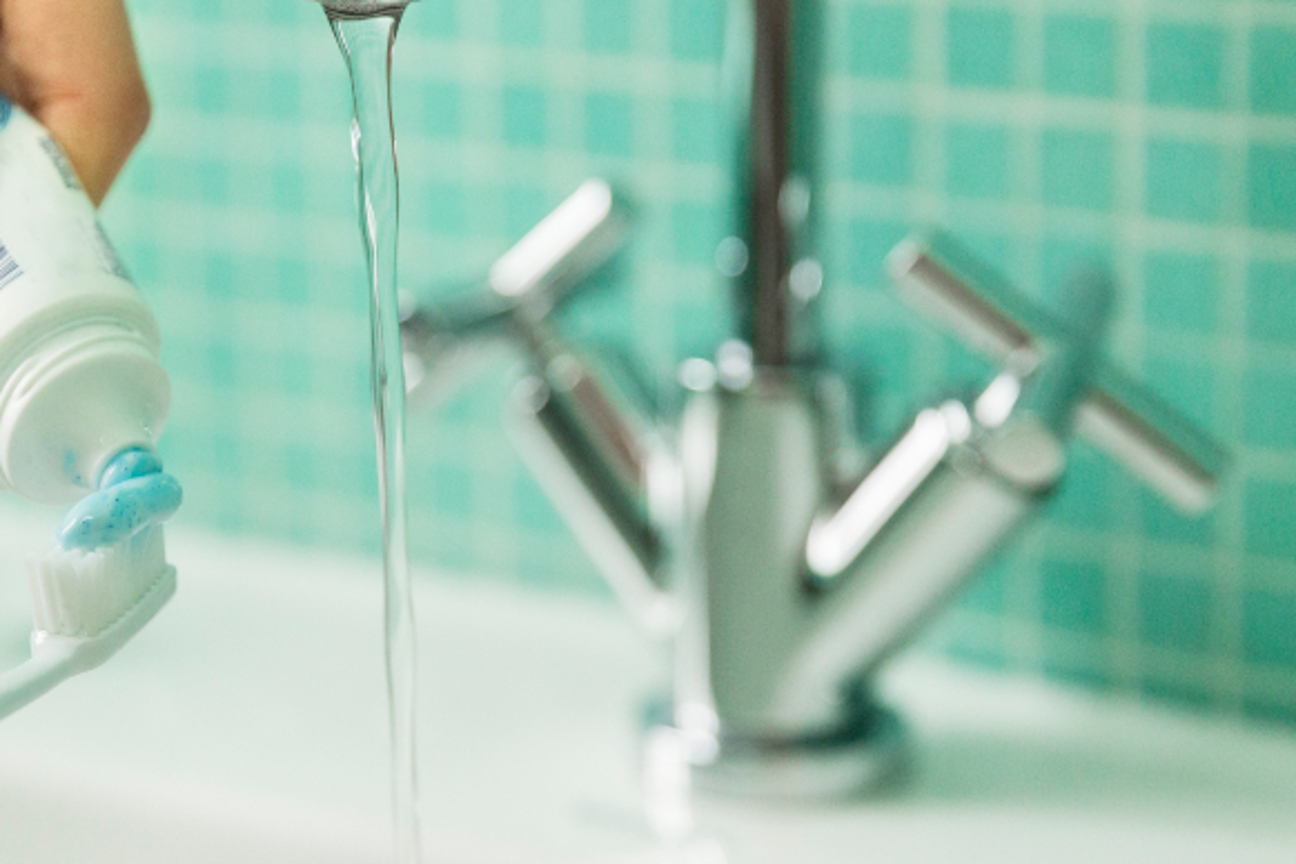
Which one's further back, the toothbrush head or the tap handle spoke at pixel (1045, 330)?
tap handle spoke

Along its longest axis, how long is the tap handle spoke at pixel (1045, 330) in inches? Leave out the unit.
2.8

The toothbrush head: how wide in inches? Leave out the unit.
0.5

